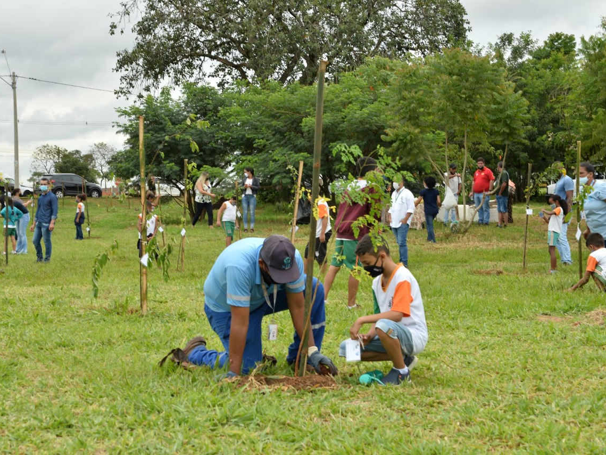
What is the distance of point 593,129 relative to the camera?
1611 cm

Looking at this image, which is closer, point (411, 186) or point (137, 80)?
point (411, 186)

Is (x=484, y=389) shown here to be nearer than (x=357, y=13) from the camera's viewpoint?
Yes

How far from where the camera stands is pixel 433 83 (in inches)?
653

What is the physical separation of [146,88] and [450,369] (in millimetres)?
28154

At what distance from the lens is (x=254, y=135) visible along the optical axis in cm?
2249

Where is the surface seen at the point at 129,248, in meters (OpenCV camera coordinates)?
(-4.29, 0.51, 16.51)

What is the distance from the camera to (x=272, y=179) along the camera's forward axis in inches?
874

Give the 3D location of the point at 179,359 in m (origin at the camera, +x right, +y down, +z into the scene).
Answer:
(-1.01, 1.08, 5.50)

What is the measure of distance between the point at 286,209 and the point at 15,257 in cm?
1372

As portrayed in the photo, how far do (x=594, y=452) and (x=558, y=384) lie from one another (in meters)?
1.35

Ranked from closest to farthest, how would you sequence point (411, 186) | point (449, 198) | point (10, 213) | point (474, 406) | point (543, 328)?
point (474, 406), point (543, 328), point (10, 213), point (449, 198), point (411, 186)

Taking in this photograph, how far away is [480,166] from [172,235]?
8866mm

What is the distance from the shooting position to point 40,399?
15.7 ft

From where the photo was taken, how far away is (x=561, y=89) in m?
30.5

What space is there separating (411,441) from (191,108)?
2482cm

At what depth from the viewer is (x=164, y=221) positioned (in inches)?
930

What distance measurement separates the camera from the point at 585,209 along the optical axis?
9.11m

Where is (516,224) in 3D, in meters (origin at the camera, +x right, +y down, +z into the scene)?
(6.21, -0.09, 19.67)

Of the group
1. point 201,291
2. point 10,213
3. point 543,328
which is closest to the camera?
point 543,328

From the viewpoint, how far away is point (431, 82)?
1667 centimetres

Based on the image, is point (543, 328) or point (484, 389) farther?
point (543, 328)

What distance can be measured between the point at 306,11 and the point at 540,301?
21.8 meters
